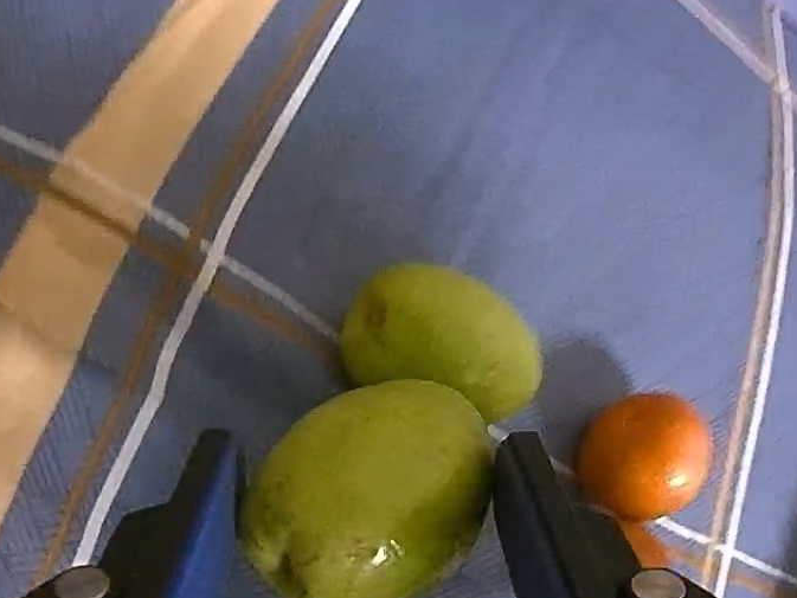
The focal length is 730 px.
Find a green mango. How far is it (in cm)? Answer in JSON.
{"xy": [371, 494], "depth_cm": 10.1}
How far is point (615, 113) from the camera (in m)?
0.250
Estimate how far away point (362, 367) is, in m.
0.166
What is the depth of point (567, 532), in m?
0.085
